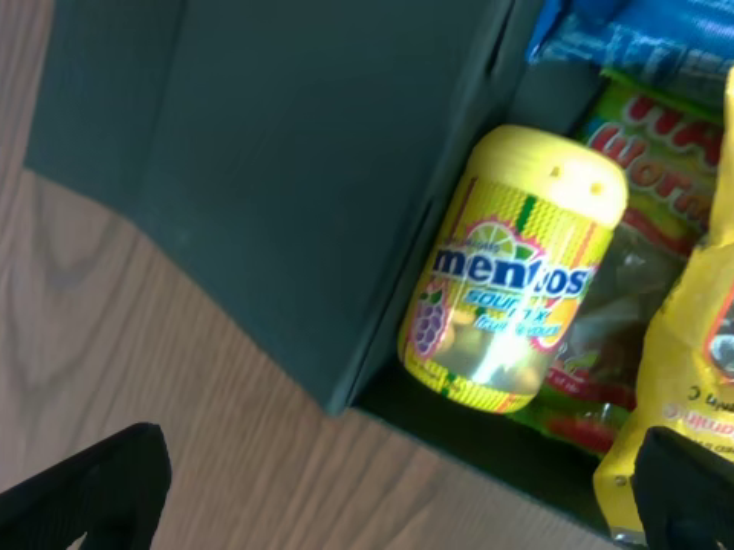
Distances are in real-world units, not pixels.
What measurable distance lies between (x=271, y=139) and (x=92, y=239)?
158 millimetres

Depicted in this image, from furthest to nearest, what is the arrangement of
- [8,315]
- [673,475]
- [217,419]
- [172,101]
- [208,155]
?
[8,315], [217,419], [172,101], [208,155], [673,475]

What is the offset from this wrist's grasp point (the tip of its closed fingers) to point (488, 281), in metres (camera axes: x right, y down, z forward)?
(0.034, -0.032, 0.062)

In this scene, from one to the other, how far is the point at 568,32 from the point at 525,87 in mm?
34

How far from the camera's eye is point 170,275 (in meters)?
0.283

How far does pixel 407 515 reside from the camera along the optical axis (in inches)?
10.22

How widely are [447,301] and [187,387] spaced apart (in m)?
0.189

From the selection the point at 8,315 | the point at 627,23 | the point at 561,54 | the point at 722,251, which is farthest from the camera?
the point at 8,315

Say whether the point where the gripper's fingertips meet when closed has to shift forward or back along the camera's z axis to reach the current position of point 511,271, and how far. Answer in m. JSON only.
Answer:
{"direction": "forward", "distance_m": 0.059}

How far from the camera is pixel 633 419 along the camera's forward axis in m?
0.163

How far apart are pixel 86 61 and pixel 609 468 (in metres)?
0.319

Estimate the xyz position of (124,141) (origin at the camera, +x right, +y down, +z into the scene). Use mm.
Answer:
(-132, -73, 278)

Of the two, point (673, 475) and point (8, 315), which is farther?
point (8, 315)

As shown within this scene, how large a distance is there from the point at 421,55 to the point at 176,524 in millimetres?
302

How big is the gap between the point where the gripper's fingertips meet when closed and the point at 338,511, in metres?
0.202

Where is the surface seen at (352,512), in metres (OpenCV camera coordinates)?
(-0.008, 0.129, 0.270)

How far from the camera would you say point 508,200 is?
15.4 centimetres

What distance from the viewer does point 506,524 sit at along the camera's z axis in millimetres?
244

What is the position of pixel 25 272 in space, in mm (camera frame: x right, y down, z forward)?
(-209, -1, 316)

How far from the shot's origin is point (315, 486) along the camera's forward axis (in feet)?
0.900

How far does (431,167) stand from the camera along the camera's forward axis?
151mm

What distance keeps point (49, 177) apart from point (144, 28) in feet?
0.345

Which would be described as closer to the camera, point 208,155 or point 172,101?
point 208,155

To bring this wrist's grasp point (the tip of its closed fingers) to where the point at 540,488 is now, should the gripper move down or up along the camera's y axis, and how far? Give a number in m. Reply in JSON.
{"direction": "down", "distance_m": 0.037}

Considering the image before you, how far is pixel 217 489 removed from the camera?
29.5 cm

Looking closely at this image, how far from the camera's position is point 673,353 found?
151 millimetres

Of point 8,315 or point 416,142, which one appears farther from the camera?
point 8,315
